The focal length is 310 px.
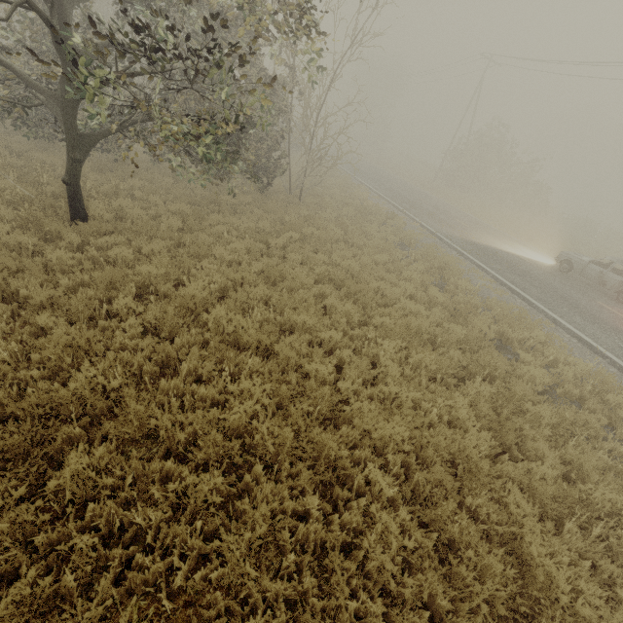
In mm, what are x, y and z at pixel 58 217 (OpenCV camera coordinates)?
(-6665, -2478, 8219)

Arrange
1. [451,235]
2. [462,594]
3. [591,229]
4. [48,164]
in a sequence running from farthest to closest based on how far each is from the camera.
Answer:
[591,229]
[451,235]
[48,164]
[462,594]

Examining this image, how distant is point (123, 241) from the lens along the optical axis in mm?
8086

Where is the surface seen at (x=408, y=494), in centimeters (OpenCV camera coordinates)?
(133, 250, 427)

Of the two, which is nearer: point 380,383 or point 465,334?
point 380,383

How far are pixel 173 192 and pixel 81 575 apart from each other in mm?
11844

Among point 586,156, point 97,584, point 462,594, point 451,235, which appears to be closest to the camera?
point 97,584

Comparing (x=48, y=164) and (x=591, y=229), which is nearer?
(x=48, y=164)

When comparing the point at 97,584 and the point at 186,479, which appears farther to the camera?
the point at 186,479

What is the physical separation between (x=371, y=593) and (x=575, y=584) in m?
2.42

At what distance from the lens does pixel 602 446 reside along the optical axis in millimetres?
5641

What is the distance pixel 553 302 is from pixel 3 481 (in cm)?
1446

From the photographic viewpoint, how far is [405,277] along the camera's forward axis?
10.3 metres

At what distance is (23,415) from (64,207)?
683cm

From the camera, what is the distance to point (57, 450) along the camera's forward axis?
3.71 m

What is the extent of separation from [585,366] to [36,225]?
43.8 ft

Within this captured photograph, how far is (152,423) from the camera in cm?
379

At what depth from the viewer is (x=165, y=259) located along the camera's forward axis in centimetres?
693

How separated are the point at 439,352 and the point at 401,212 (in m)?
14.2

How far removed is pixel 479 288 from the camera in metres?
11.3

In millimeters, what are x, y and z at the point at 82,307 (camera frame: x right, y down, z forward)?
(-3821, -73, 5191)

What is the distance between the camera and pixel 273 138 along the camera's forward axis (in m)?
13.3

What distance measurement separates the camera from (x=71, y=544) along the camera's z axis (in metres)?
2.88
